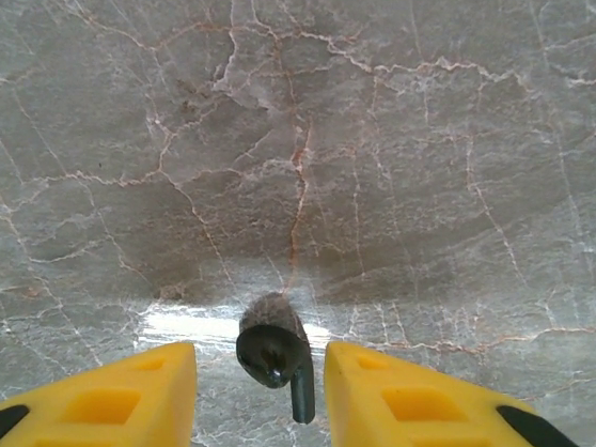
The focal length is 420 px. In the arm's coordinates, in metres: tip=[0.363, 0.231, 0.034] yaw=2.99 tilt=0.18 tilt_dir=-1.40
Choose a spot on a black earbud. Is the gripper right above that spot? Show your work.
Black earbud: pixel (277, 354)
Going straight down, the gripper lands at: (262, 329)
Offset right in the picture ≈ 0.004 m
Offset up in the picture ≈ -0.005 m
Picture right, in the arm's axes = (cos(yaw), sin(yaw)) = (cos(2.99), sin(2.99)) = (-0.989, 0.151)
Picture up, in the arm's axes = (-sin(yaw), cos(yaw)) = (-0.151, -0.989)
Move = offset right × picture right + offset up × picture up = 0.004 × (-0.989, 0.151) + (-0.005) × (-0.151, -0.989) = (-0.003, 0.006) m
New position = tip + move = (0.363, 0.231) + (-0.003, 0.006) = (0.360, 0.237) m
Length of the move = √((-0.003)² + 0.006²) = 0.007 m
Lined up (within 0.02 m)? 0.007 < 0.02, so yes
